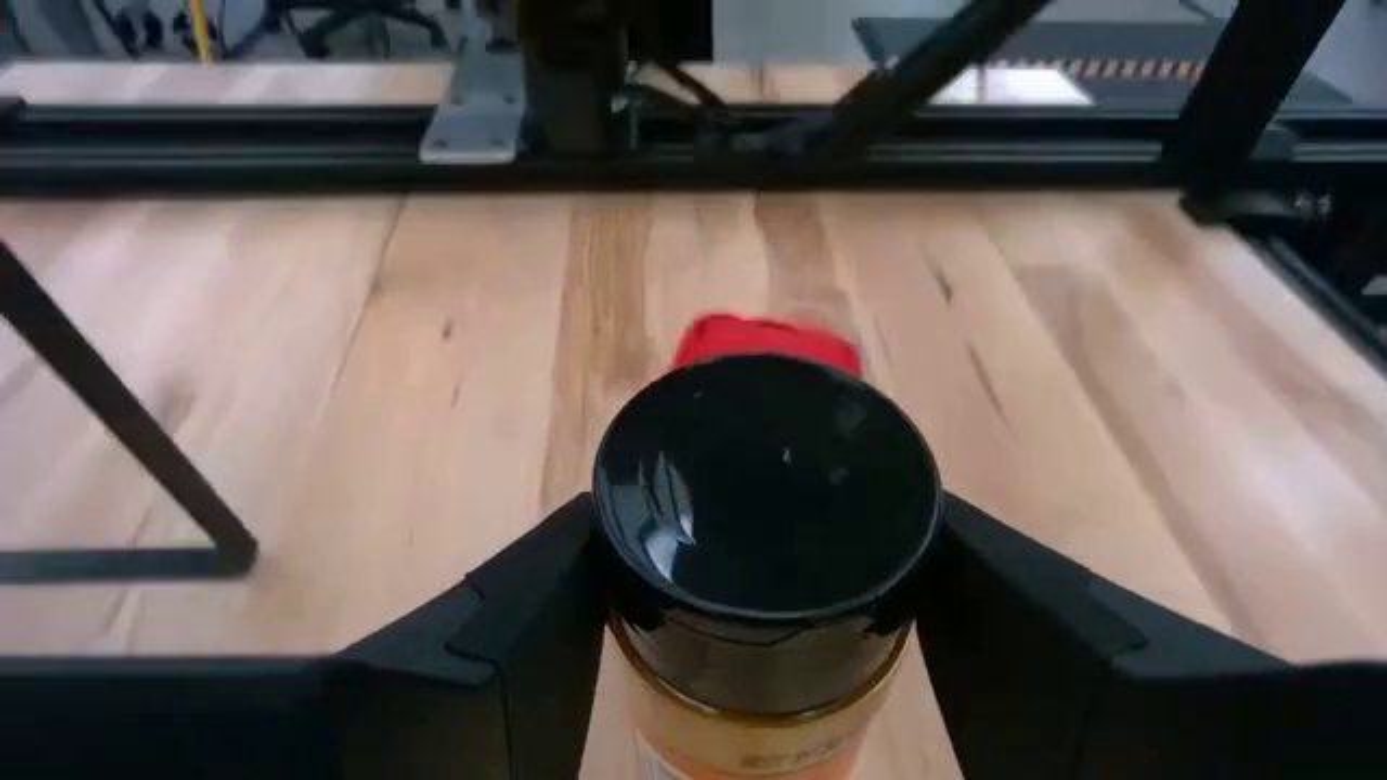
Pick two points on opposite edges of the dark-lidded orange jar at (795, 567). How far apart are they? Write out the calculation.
Real span ≈ 3.6 cm
Edge pixels: (607, 567), (917, 567)
Span in pixels = 917 − 607 = 310 px
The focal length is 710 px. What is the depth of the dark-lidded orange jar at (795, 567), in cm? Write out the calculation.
Depth = focal length × real span / span in pixels = 710 × 3.6 / 310 = 8.2 cm
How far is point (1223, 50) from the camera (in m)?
0.372
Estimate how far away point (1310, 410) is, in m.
0.293
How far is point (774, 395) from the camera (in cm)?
9.8
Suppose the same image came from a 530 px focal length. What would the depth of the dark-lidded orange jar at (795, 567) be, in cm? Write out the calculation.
Depth = focal length × real span / span in pixels = 530 × 3.6 / 310 = 6.2 cm
